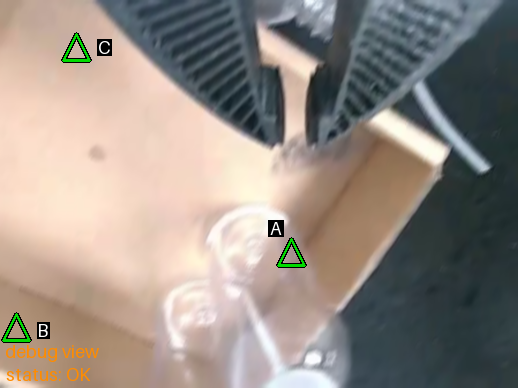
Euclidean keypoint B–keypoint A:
10.9 centimeters
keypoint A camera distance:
20.5 centimeters
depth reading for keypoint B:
20.1 centimeters
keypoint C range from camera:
19.7 centimeters
